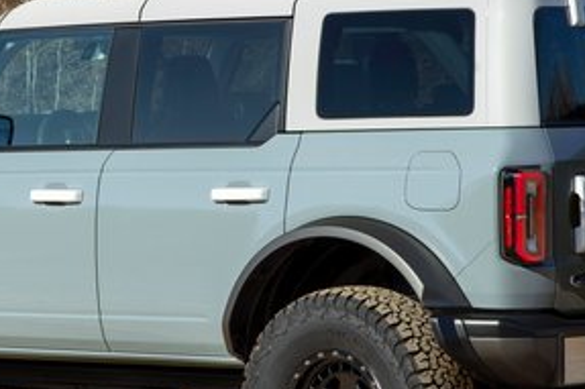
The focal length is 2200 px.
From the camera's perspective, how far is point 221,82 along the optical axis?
8.57 m

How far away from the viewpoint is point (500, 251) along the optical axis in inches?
296

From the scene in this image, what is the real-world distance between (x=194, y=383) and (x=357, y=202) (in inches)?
50.7

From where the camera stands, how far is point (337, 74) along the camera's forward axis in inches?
322

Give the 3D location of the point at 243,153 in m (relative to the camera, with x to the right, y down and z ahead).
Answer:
(-0.18, -0.15, 8.29)

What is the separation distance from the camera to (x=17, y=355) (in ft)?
29.8

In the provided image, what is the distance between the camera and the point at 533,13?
25.7 feet

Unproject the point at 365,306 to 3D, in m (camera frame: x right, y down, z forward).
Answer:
(0.26, 0.40, 7.81)

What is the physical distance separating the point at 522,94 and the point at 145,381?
6.82 feet

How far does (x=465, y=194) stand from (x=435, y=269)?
29cm

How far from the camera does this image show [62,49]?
910cm

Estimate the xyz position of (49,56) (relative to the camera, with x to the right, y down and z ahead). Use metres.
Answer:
(-1.00, -0.57, 9.09)

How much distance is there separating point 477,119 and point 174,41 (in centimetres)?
155

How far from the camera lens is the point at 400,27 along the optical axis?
8089 millimetres

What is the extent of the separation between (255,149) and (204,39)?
24.3 inches

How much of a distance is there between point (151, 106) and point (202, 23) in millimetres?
388

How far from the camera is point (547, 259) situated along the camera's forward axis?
7.58 metres

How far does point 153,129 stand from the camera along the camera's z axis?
8.68 m
